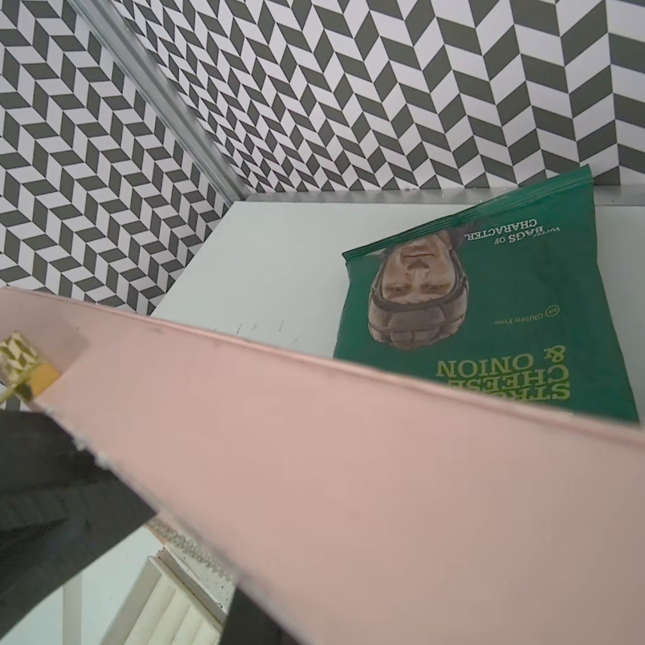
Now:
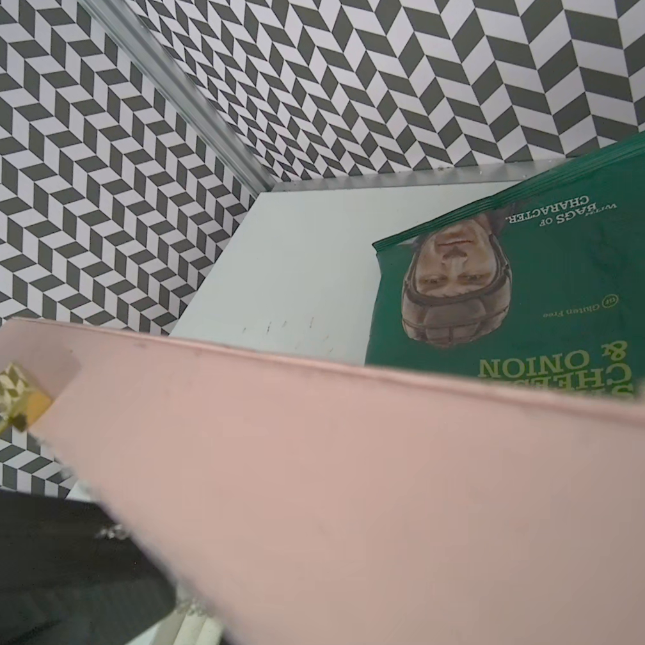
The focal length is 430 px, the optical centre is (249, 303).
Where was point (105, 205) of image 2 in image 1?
[78, 200]
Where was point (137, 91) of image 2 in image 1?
[118, 91]
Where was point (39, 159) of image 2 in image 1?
[13, 147]
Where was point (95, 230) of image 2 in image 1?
[65, 224]
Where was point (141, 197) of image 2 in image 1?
[115, 195]
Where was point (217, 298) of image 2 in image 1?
[189, 298]
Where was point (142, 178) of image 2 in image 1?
[117, 176]
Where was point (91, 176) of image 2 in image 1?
[65, 170]
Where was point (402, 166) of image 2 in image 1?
[372, 185]
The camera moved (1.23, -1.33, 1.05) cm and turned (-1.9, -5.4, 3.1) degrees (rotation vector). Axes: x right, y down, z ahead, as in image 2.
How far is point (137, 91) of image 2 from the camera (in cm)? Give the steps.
In image 1: (118, 91)
Lens distortion: small, but non-square pixels can throw off triangulation
Depth ≈ 57.3 cm
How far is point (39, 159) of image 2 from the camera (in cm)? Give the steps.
In image 1: (13, 147)
Lens distortion: small, but non-square pixels can throw off triangulation
Depth ≈ 52.1 cm
